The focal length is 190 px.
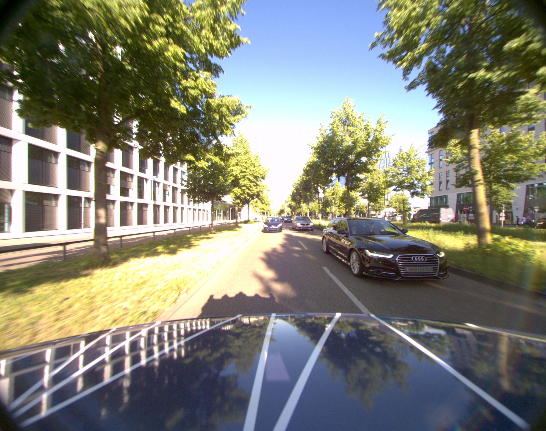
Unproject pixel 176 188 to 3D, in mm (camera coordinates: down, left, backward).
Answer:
(-5210, 17296, -33872)

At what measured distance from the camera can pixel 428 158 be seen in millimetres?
23714

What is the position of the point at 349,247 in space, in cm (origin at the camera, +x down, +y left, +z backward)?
(82, -210, -535)

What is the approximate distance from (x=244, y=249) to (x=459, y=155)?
1921 cm

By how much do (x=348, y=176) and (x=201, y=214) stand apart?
3748 centimetres

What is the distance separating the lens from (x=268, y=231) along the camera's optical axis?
55.8 ft

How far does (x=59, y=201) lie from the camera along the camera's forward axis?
15.5m

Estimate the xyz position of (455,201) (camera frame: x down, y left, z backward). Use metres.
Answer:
(-3.82, -42.46, -44.87)

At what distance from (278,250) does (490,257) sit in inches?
270

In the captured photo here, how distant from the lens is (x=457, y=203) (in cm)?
4469

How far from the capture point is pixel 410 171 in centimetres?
2459

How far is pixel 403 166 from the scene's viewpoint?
84.1ft

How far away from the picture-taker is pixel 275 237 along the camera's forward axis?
14425mm

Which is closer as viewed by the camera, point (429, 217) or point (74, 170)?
point (74, 170)

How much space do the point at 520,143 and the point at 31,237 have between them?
3562 centimetres

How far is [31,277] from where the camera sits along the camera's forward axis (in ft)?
16.7

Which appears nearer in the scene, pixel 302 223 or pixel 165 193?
pixel 302 223

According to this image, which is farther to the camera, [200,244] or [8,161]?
[8,161]

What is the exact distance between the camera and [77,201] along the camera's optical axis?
17066 millimetres

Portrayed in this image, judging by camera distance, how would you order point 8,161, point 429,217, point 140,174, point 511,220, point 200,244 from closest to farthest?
1. point 200,244
2. point 8,161
3. point 140,174
4. point 429,217
5. point 511,220

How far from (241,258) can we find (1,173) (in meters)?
17.5

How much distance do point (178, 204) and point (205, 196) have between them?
22.7 meters

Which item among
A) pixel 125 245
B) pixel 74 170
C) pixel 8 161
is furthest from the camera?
pixel 74 170
